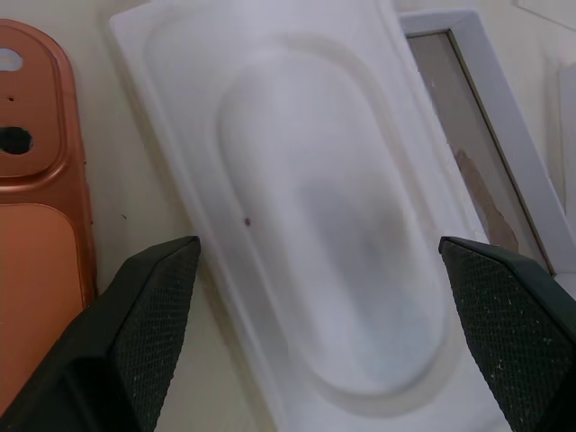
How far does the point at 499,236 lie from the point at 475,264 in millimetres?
96

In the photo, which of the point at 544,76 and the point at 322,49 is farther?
the point at 544,76

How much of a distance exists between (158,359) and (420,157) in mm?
107

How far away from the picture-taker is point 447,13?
0.159 meters

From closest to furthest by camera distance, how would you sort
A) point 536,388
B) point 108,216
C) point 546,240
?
1. point 536,388
2. point 108,216
3. point 546,240

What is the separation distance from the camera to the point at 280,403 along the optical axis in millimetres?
99

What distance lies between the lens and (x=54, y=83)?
0.293 feet

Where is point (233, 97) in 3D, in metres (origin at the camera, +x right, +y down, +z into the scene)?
(-0.017, -0.037, 0.109)

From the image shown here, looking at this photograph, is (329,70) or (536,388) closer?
(536,388)

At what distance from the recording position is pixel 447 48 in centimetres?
16.9

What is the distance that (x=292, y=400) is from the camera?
0.100 metres

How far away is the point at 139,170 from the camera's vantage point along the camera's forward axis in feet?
0.333

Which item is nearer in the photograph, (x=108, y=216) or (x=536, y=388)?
(x=536, y=388)

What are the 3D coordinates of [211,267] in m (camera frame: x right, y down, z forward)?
(-0.022, 0.014, 0.103)

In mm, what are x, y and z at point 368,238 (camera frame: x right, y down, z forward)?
(27, 7, 121)

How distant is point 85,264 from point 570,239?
0.669ft

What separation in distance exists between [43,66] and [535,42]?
25.3 cm

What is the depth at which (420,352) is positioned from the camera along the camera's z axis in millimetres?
121

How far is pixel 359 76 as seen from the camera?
0.417 feet

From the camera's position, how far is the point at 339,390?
0.348 ft

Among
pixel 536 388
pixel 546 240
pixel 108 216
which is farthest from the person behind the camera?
pixel 546 240

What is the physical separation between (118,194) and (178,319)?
4.0 cm
